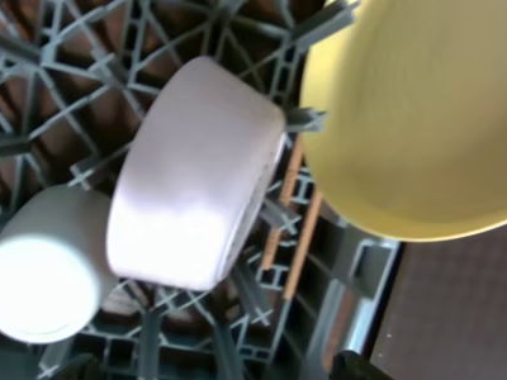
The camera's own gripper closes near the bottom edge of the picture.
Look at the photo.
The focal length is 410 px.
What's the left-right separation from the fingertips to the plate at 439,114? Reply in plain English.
0.109 m right, approximately.
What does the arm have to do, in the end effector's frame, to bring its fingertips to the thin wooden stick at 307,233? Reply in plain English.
The gripper should go 0.069 m right, 0.061 m down and 0.194 m forward.
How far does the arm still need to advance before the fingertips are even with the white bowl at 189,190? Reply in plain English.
0.086 m or so.
